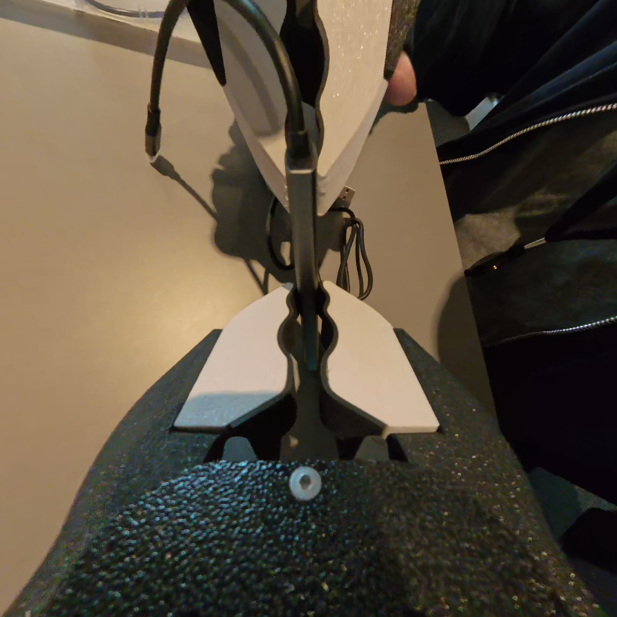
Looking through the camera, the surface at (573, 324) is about 20.3 centimetres away.
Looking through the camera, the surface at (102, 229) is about 16.3 centimetres away.
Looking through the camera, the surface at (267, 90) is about 10.1 centimetres away.
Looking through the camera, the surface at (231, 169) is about 20.0 centimetres away.
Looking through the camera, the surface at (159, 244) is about 17.0 centimetres away.
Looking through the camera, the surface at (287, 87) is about 7.5 centimetres away.
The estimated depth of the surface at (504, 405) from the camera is 25.2 centimetres.
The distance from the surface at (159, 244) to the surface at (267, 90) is 11.6 centimetres.
